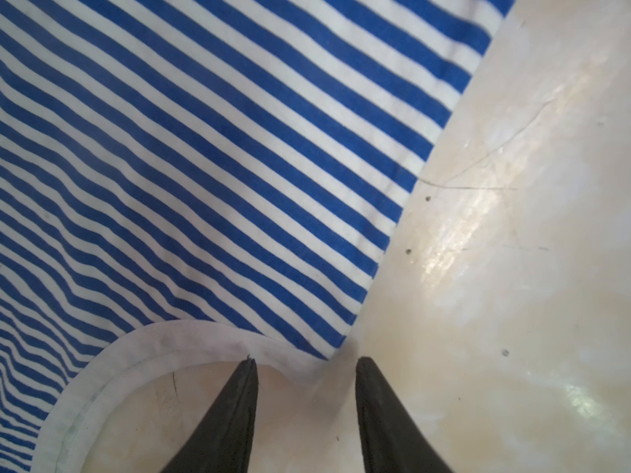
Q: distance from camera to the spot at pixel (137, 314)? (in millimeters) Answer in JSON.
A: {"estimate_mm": 117}
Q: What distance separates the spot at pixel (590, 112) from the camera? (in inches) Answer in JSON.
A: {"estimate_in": 3.0}
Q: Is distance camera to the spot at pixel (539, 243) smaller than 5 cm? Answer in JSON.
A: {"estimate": false}
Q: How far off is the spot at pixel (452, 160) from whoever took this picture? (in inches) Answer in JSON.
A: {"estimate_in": 3.3}
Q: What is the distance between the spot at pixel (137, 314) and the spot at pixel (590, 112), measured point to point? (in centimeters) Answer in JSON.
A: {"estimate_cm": 17.5}
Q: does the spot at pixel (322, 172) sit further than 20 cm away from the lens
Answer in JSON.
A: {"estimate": false}
